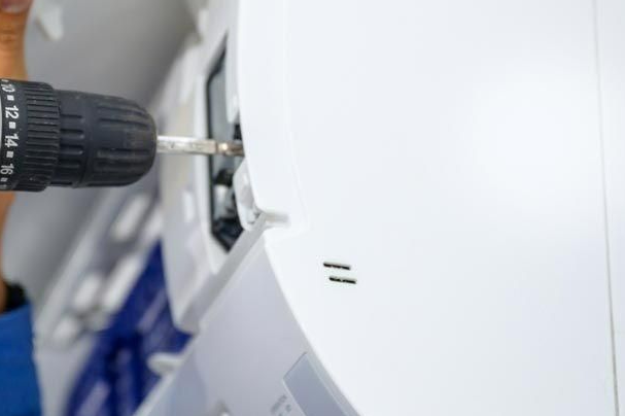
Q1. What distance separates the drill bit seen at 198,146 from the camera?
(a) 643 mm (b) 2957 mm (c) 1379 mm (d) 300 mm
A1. a

